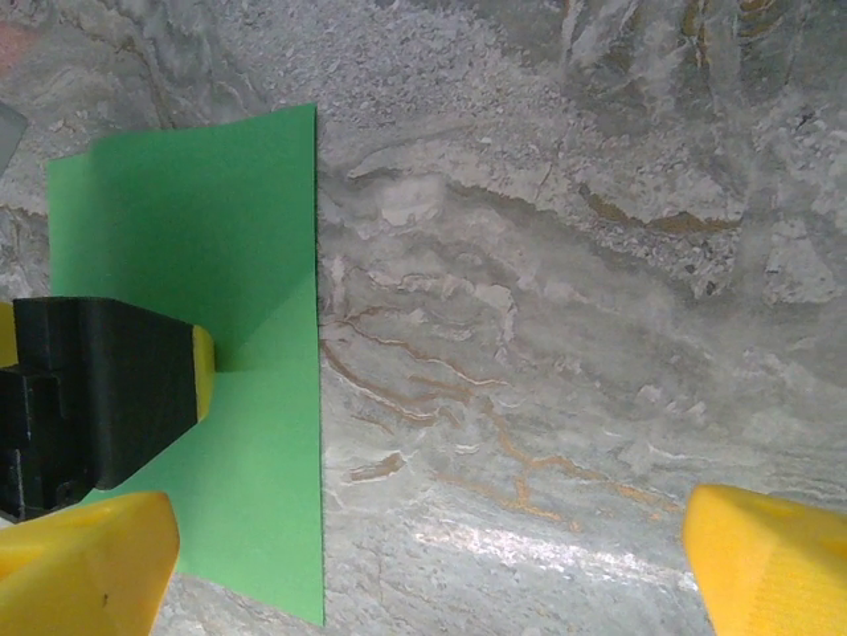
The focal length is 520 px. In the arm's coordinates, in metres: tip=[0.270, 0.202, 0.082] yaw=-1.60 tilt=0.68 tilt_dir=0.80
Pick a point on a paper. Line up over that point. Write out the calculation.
Paper: at (252, 213)
Spot straight below the gripper: (547, 438)
Offset right in the picture ≈ -0.117 m
Offset up in the picture ≈ 0.079 m
Picture right, in the arm's axes = (cos(yaw), sin(yaw)) = (cos(-1.60), sin(-1.60)) = (-0.029, -1.000)
Picture up, in the arm's axes = (-sin(yaw), cos(yaw)) = (1.000, -0.029)
Move = offset right * picture right + offset up * picture up = -0.117 * (-0.029, -1.000) + 0.079 * (1.000, -0.029) = (0.082, 0.115) m
Goal = tip + move = (0.270, 0.202) + (0.082, 0.115) = (0.352, 0.317) m
Distance to move = sqrt(0.082^2 + 0.115^2) = 0.141 m
Already lined up (within 0.02 m)? 0.141 >= 0.02, so no
